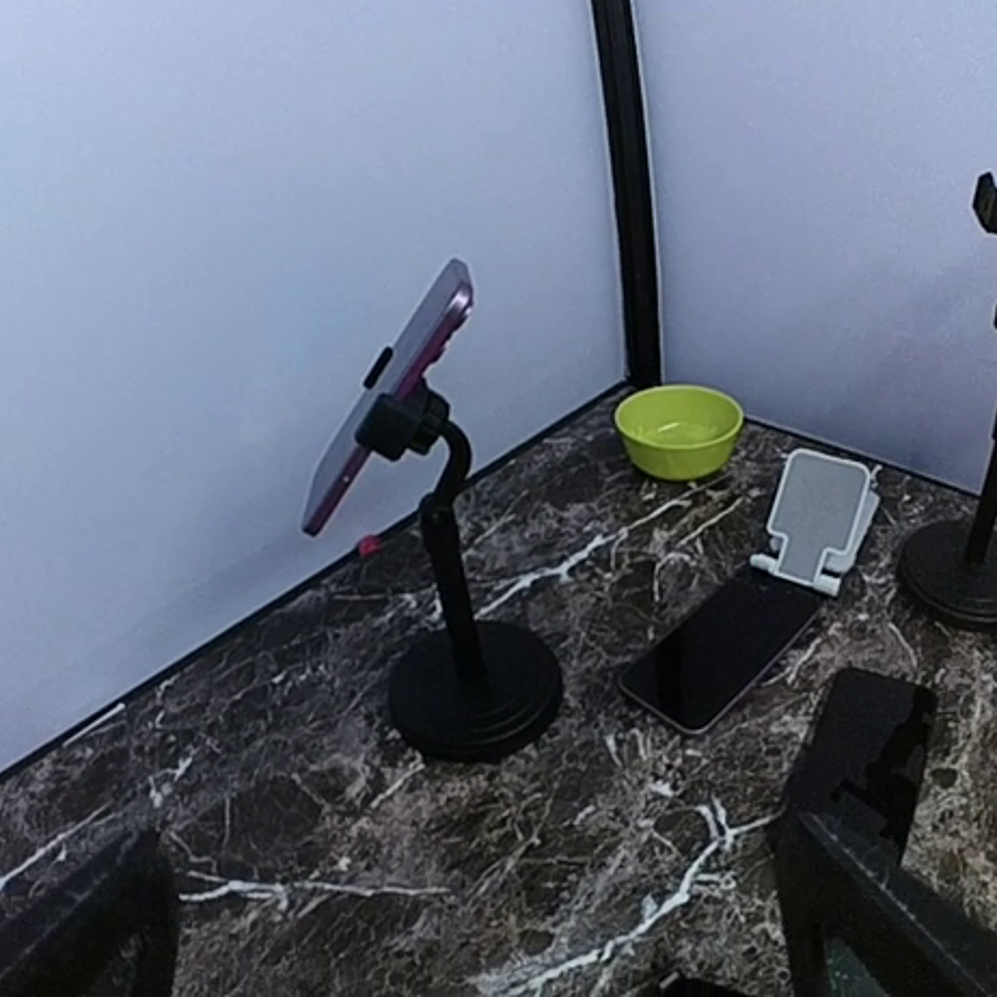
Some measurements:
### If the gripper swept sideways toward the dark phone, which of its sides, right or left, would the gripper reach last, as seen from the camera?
right

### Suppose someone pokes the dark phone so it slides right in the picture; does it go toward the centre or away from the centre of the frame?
away from the centre

